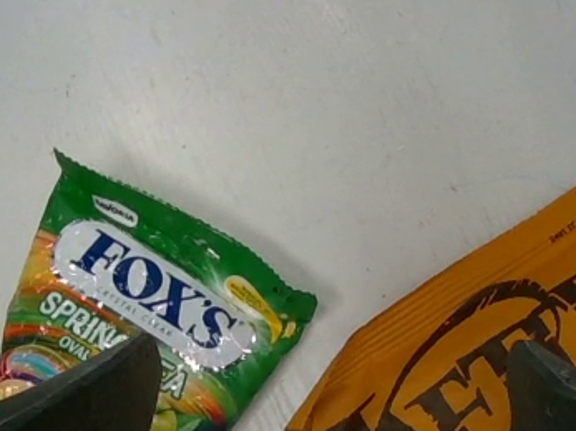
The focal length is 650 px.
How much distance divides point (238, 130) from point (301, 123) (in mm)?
31

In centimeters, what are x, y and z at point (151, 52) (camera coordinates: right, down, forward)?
(-6.8, -8.2, 34.7)

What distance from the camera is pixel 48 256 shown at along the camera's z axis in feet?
0.97

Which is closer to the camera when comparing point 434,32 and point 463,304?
point 463,304

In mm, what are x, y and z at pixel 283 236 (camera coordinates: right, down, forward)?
(-2, 10, 305)

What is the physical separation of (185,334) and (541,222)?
157 millimetres

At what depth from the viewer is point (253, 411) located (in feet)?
0.95

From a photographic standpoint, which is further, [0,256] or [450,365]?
[0,256]

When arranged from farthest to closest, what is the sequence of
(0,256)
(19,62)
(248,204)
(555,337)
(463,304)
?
(19,62), (0,256), (248,204), (463,304), (555,337)

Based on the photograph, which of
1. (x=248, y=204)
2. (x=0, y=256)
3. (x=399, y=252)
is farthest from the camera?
(x=0, y=256)

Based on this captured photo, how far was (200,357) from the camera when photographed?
0.28m

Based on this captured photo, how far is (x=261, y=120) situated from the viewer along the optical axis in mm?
321

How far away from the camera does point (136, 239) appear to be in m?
0.30

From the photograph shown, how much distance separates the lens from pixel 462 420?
225mm

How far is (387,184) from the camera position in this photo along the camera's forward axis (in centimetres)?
29.6

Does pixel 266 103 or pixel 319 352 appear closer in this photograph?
pixel 319 352

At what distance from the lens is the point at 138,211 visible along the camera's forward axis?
11.89 inches

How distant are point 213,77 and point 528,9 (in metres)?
0.15

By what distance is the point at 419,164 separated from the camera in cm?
29.4

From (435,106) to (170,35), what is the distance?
0.462 ft

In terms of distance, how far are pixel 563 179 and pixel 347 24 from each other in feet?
0.41

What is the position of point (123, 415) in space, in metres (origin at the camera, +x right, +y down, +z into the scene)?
(-0.032, 0.039, 0.128)
